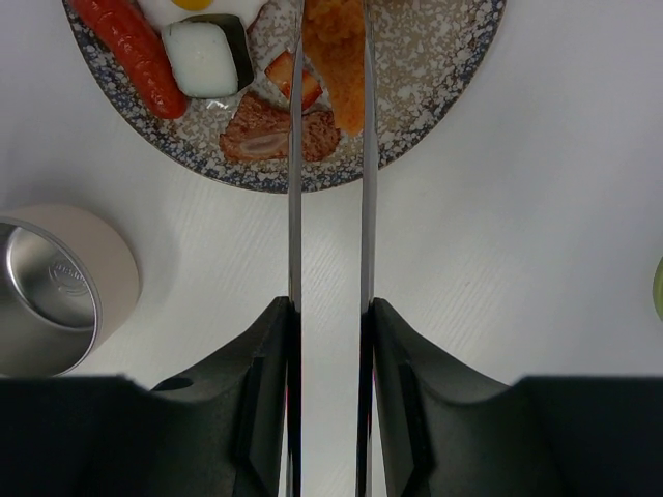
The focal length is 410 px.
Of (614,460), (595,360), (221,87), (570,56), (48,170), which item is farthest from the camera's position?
(595,360)

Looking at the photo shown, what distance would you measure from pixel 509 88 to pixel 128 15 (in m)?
0.243

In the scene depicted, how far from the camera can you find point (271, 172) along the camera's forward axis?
0.277m

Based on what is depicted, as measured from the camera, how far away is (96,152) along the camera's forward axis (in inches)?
11.50

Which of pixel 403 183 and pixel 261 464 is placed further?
pixel 403 183

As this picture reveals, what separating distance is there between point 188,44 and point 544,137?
0.779ft

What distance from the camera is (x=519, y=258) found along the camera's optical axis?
1.004 ft

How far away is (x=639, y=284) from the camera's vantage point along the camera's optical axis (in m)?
0.310

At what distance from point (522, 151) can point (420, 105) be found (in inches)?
3.24

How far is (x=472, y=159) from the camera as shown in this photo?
28.5 cm

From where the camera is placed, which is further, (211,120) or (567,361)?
(567,361)

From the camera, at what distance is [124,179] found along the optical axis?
0.297 m

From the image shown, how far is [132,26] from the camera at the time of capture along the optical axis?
23.7 centimetres

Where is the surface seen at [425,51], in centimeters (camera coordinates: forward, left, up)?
(25.8, -5.7, 12.9)

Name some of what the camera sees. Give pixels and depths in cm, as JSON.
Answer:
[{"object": "sausage", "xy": [130, 47], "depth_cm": 23.9}, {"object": "brown meat slice", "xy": [281, 136], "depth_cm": 26.7}, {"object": "speckled plate", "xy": [435, 115], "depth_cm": 25.8}, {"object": "black-and-white roll", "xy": [208, 57], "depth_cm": 23.2}]

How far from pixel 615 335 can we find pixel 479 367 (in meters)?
0.111

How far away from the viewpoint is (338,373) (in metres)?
0.342

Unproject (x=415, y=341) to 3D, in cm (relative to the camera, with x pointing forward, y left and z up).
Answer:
(10.2, -2.0, -2.2)
